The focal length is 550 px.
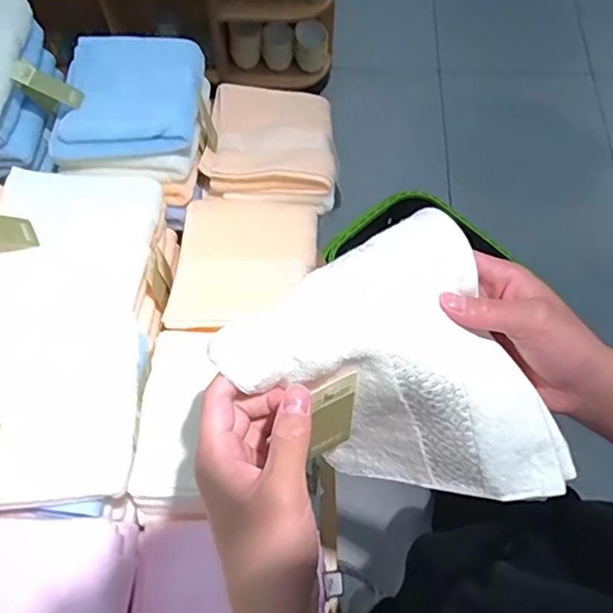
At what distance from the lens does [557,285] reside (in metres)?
1.821

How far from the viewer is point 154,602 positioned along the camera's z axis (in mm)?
511

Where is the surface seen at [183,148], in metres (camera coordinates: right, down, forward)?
(-0.146, -0.187, 0.649)

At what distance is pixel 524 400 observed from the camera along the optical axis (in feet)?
1.180

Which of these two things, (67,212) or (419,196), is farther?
(419,196)

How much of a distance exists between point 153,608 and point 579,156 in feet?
7.005

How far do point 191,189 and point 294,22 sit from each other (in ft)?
4.745

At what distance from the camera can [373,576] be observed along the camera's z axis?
145.4 cm

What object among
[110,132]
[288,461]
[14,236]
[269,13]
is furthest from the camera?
[269,13]

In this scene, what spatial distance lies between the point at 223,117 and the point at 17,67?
0.877 feet

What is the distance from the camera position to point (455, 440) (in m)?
0.358

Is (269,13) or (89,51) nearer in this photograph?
(89,51)

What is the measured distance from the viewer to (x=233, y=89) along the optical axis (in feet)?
2.567

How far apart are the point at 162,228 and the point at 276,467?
1.563ft

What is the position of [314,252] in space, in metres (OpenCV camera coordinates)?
(0.010, -0.068, 0.688)

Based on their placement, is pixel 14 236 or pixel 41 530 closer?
pixel 41 530

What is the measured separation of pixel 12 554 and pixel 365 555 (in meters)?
1.197

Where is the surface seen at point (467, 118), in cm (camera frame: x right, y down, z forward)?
(63.7, -74.6, 219.0)

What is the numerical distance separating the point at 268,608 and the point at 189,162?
52.6 cm

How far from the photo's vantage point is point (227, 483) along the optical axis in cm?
29.2

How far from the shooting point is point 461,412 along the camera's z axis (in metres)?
0.343

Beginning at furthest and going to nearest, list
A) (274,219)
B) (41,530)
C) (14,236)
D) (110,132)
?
(274,219) > (110,132) > (14,236) > (41,530)

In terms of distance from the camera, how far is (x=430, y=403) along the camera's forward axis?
0.346 meters
